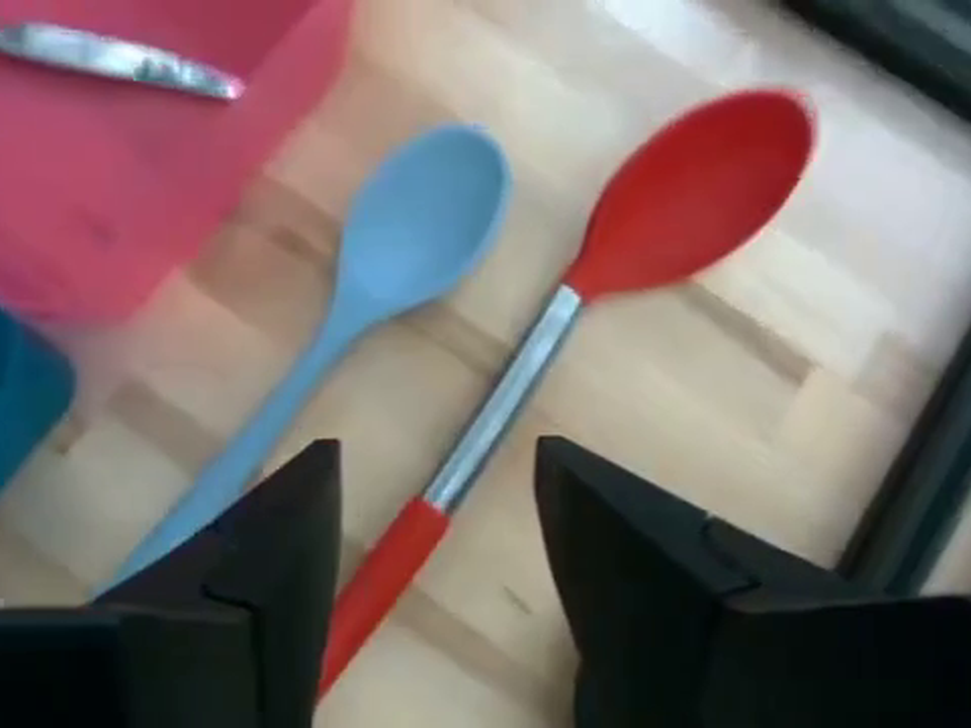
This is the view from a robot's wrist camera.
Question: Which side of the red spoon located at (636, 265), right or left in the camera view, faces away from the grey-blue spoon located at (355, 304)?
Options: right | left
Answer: right

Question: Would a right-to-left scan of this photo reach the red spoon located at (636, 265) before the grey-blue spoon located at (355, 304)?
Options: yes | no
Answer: yes

